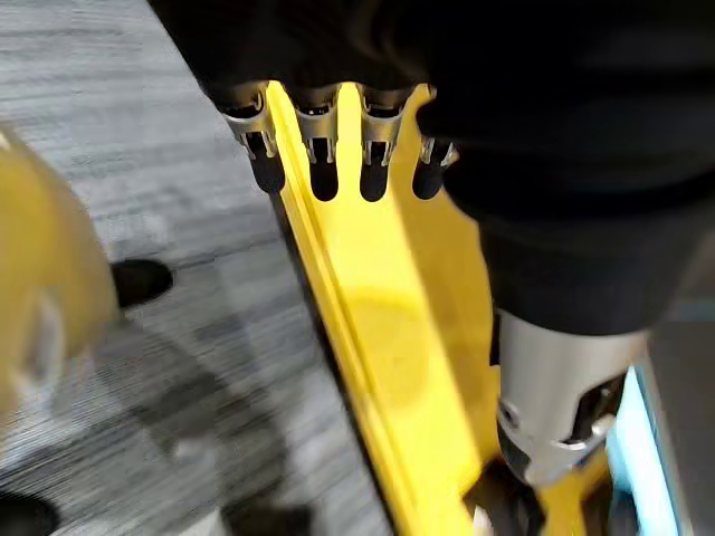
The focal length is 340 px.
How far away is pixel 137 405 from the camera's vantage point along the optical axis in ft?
1.58

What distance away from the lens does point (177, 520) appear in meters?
0.49

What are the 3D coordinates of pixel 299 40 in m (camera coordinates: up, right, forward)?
(0.046, -0.013, 0.066)

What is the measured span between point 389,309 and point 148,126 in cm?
46.6

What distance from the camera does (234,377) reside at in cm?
54.1

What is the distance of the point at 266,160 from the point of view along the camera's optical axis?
13.8cm

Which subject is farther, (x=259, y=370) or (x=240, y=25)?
(x=259, y=370)

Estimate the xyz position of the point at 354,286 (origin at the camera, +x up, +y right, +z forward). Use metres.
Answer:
(-0.010, -0.018, 0.426)

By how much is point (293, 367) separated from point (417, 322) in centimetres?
25.3

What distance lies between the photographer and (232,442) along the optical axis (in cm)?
53.0

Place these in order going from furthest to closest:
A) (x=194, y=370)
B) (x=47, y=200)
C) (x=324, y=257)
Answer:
(x=194, y=370) > (x=324, y=257) > (x=47, y=200)

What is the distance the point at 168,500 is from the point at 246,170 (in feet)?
1.71

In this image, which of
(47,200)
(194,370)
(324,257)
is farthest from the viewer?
(194,370)

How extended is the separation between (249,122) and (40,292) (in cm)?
15.5

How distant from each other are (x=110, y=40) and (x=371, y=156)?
2.048ft

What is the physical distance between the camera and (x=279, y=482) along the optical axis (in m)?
0.56

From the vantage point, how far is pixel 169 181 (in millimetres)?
523

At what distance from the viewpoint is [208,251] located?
54.0 cm

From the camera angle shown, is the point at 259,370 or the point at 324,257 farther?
the point at 259,370

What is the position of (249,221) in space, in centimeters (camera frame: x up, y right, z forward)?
(9.7, -20.4, 57.5)

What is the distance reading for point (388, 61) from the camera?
6.7 cm

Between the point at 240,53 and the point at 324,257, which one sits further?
the point at 324,257

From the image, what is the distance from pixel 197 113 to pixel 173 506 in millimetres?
605
